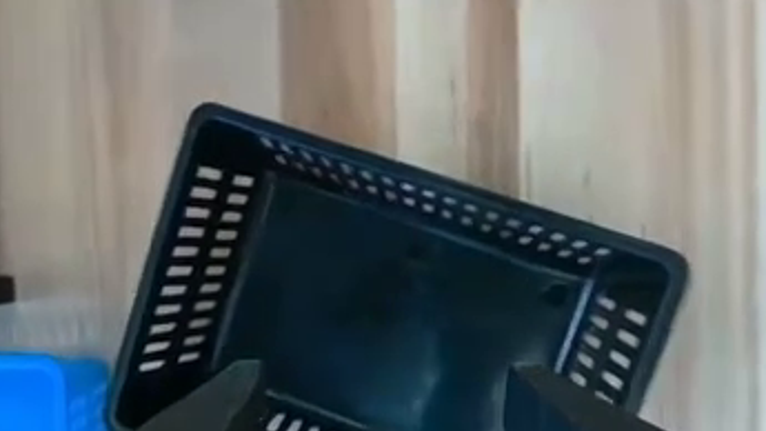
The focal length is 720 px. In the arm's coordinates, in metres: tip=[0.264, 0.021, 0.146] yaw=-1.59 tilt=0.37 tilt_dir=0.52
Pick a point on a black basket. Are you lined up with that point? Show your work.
Black basket: at (394, 347)
Going straight down, the gripper lands at: (448, 307)
Offset right in the picture ≈ -0.021 m
Offset up in the picture ≈ -0.015 m
Picture right, in the arm's axes = (cos(yaw), sin(yaw)) = (cos(-1.59), sin(-1.59)) = (-0.019, -1.000)
Picture up, in the arm's axes = (-sin(yaw), cos(yaw)) = (1.000, -0.019)
Move = offset right × picture right + offset up × picture up = -0.021 × (-0.019, -1.000) + (-0.015) × (1.000, -0.019) = (-0.015, 0.021) m
Goal = tip + move = (0.264, 0.021) + (-0.015, 0.021) = (0.249, 0.042) m
Distance to move = √((-0.015)² + 0.021²) = 0.026 m
Lined up (within 0.02 m)? 0.026 ≥ 0.02, so no
